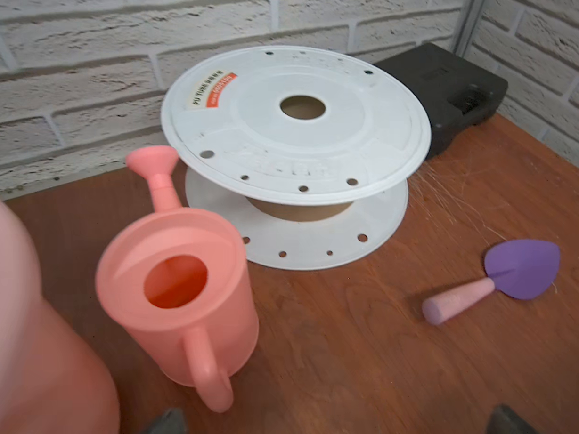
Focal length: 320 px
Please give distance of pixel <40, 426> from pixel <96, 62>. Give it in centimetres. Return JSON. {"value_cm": 38}
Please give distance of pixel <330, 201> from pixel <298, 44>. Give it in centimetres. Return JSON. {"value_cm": 32}
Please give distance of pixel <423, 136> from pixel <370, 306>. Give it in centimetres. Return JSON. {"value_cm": 19}
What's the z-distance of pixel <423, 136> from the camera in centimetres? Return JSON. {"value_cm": 35}
